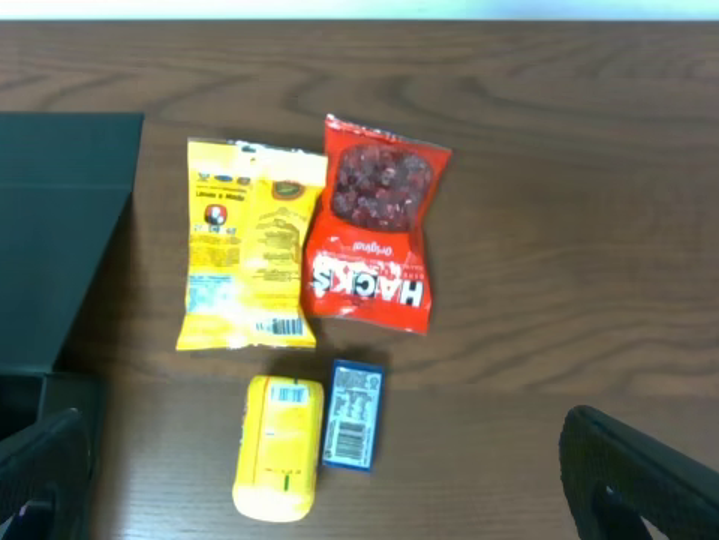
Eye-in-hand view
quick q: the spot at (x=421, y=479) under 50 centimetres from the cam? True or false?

true

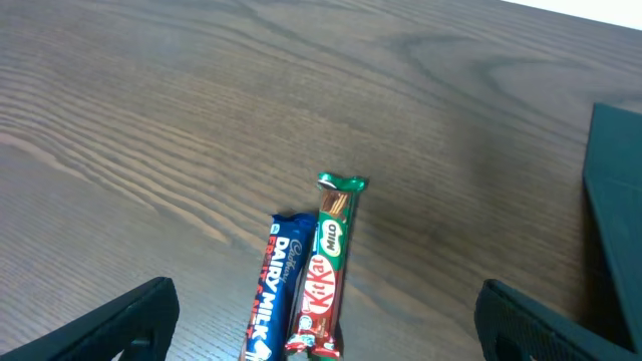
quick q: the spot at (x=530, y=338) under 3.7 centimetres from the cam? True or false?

false

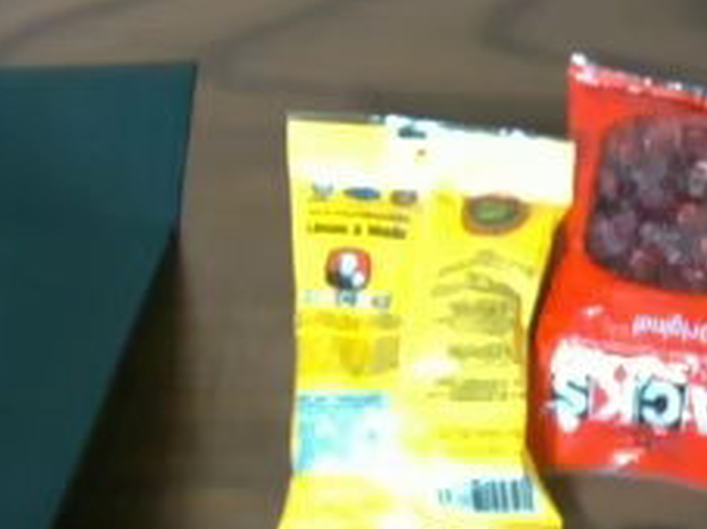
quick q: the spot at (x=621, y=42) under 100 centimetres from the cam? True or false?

true

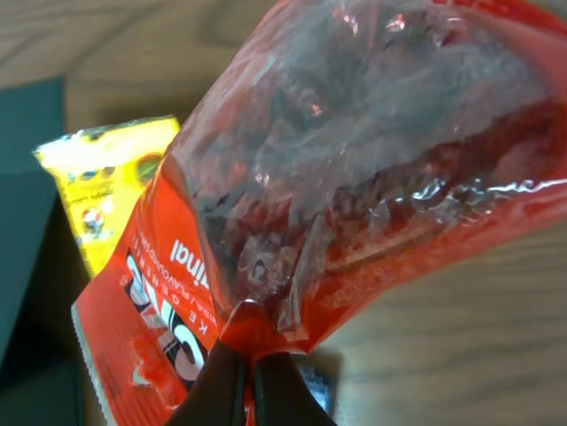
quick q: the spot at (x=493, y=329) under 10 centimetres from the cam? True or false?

false

